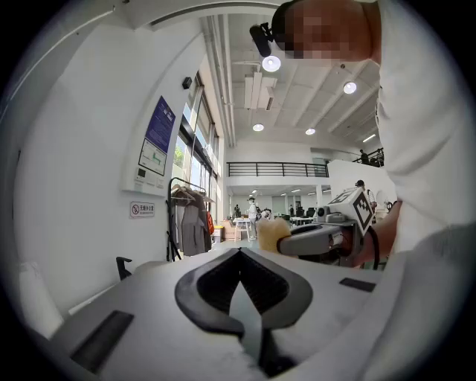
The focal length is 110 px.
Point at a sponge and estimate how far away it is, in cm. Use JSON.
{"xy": [271, 232], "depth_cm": 15.8}
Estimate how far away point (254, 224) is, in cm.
381.1
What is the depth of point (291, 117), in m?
4.679
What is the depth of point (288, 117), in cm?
470.4
